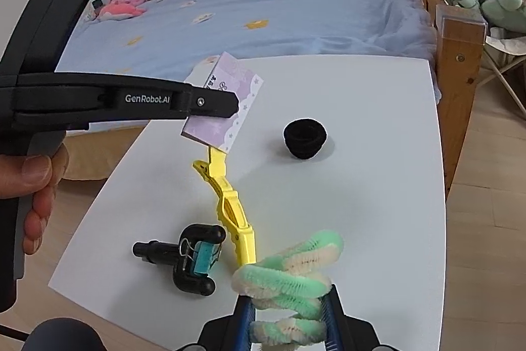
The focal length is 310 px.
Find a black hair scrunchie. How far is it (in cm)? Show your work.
Location: (304, 137)
Edge pixels: (289, 152), (319, 122)
Apparent size = sqrt((319 - 289)**2 + (152 - 122)**2) = 42 px
True size ~ 3.8 cm
Distance from the camera = focal length * true size / apparent size = 310 * 3.8 / 42 = 28.0 cm
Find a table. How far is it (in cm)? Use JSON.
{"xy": [387, 174], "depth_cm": 24.2}
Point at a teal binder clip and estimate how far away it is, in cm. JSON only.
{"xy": [204, 259], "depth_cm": 21.4}
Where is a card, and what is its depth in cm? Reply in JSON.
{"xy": [220, 132], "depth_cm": 20.0}
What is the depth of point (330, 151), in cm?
26.8
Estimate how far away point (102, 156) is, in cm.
76.6
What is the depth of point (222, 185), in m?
0.21
